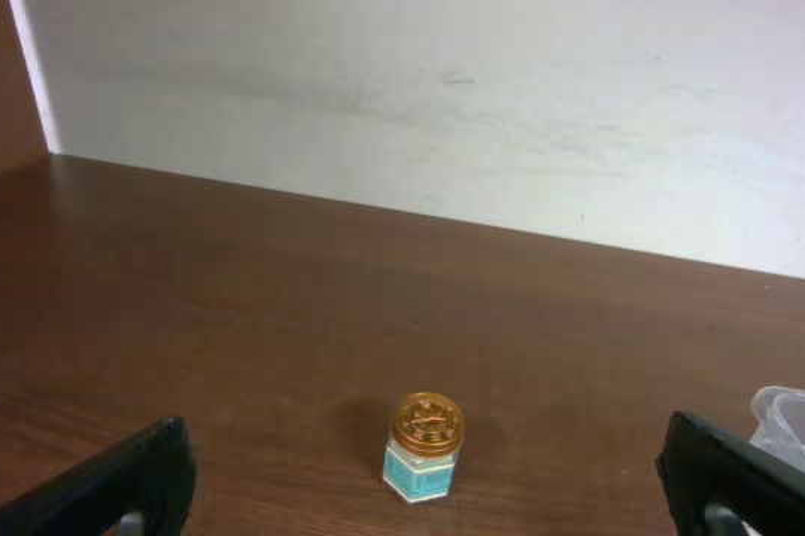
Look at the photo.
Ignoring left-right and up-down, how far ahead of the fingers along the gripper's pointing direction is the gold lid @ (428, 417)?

5.2 inches

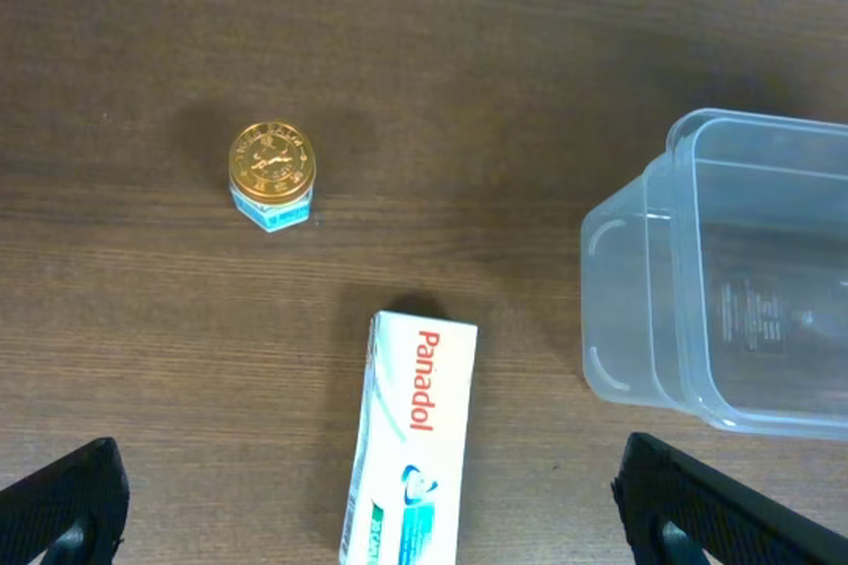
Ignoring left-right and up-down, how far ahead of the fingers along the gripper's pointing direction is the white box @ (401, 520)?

3.5 inches

